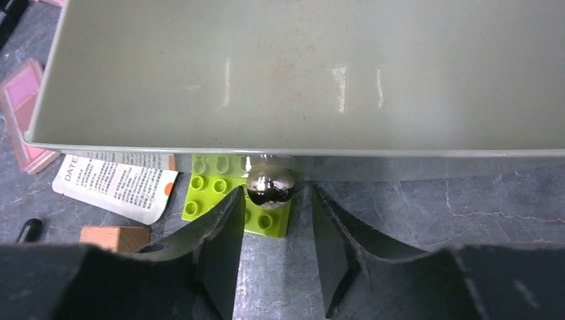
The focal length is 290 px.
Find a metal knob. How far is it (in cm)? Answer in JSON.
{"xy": [270, 185], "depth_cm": 13.3}
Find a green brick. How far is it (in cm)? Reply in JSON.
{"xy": [206, 194], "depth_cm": 17.8}
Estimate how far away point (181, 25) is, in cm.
19.1
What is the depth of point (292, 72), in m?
0.19
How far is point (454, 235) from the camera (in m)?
0.16
